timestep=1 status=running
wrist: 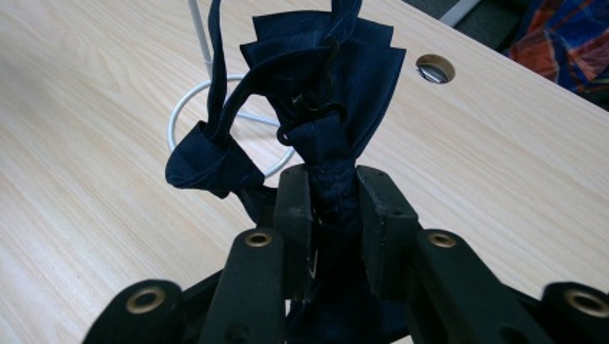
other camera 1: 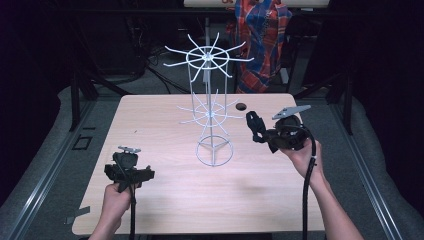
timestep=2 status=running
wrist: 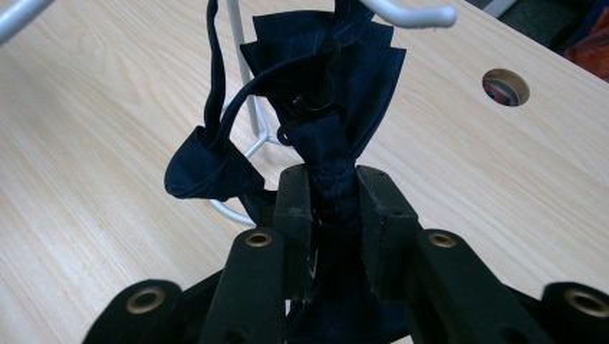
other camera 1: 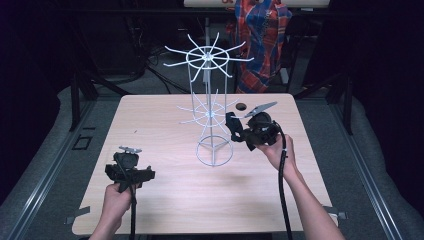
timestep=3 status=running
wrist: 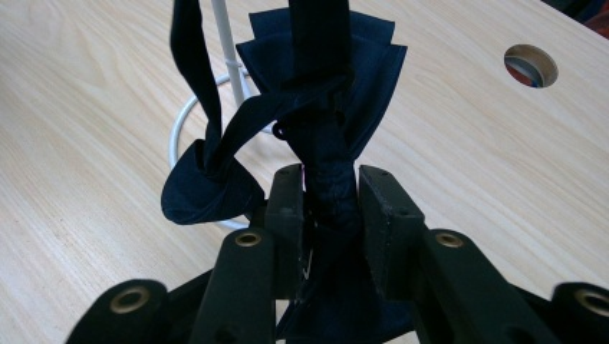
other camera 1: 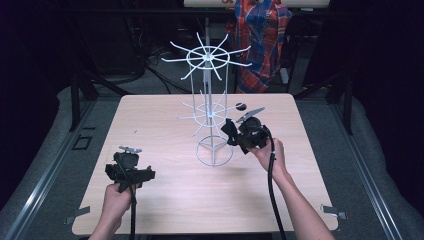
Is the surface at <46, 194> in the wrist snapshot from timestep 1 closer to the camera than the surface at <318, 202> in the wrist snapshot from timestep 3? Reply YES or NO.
NO
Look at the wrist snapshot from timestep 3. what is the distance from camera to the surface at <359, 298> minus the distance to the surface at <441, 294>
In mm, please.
about 32 millimetres
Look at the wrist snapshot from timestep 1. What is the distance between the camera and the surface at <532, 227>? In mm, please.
about 303 millimetres
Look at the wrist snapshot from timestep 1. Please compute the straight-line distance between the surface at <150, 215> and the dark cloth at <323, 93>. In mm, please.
about 250 millimetres
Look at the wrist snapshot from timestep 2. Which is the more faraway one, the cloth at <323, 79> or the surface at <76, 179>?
the surface at <76, 179>
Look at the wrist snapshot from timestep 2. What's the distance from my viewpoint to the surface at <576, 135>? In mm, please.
about 304 millimetres
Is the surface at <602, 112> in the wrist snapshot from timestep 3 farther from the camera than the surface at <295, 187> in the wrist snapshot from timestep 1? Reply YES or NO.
YES
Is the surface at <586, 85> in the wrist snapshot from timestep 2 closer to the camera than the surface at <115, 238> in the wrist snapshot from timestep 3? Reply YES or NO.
NO
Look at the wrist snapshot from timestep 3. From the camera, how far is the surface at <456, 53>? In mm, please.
about 284 millimetres
